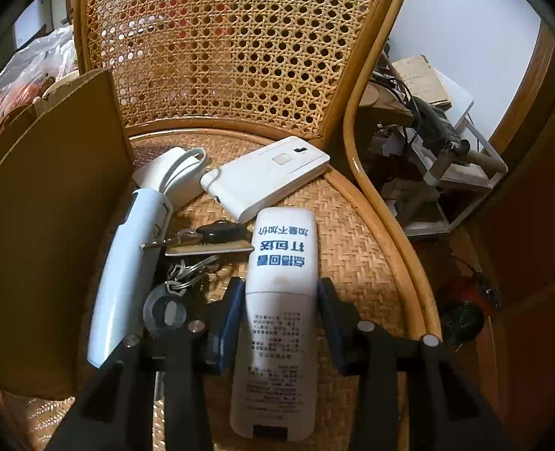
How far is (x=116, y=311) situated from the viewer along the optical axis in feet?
0.278

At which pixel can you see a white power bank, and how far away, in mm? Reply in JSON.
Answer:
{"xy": [267, 178], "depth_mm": 167}

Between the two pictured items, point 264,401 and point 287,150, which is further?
point 287,150

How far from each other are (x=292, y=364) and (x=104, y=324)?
0.312ft

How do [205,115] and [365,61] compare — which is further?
[205,115]

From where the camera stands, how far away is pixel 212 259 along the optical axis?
0.118 meters

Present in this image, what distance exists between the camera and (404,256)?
153 mm

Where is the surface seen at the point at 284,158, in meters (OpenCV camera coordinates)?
(0.006, -0.057, 0.185)

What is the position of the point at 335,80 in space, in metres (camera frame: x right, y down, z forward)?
(0.052, -0.133, 0.169)

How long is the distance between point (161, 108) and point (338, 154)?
212 millimetres

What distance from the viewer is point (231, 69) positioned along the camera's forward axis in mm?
184

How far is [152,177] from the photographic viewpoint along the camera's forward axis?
0.484 feet

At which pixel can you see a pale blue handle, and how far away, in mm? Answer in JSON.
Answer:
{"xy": [125, 276], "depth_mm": 95}

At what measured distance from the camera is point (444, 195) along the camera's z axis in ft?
2.153

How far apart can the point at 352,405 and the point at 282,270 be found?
0.303ft

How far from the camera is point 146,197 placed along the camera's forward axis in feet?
0.391

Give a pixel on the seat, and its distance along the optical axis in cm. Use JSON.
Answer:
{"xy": [361, 247], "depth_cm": 16.0}

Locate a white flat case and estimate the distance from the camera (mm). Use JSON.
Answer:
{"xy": [172, 174], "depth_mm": 144}

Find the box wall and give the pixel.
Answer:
[53, 203]

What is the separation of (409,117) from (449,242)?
644mm

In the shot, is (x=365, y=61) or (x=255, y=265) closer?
(x=255, y=265)

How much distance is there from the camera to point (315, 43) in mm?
150
